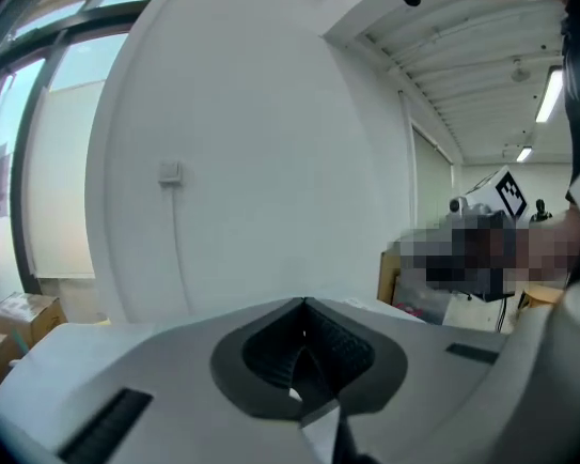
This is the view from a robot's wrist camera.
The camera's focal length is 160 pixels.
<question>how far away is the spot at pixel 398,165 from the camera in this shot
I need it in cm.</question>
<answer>About 121.8 centimeters.</answer>
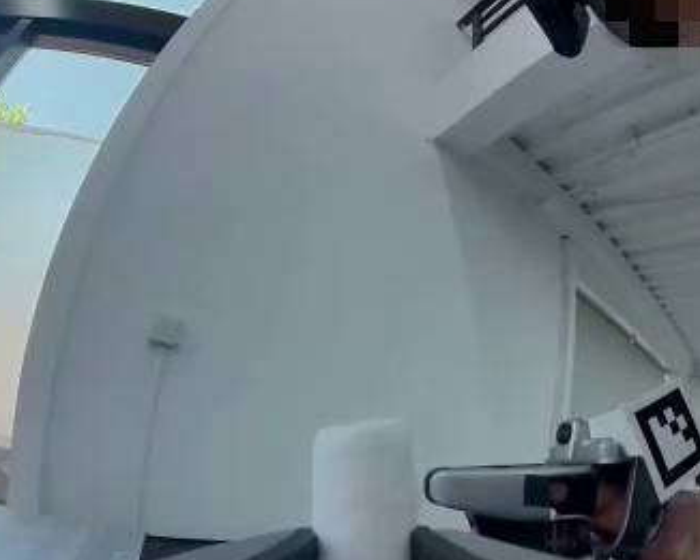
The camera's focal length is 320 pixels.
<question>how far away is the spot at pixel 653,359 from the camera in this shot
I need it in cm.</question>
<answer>About 283.7 centimeters.</answer>
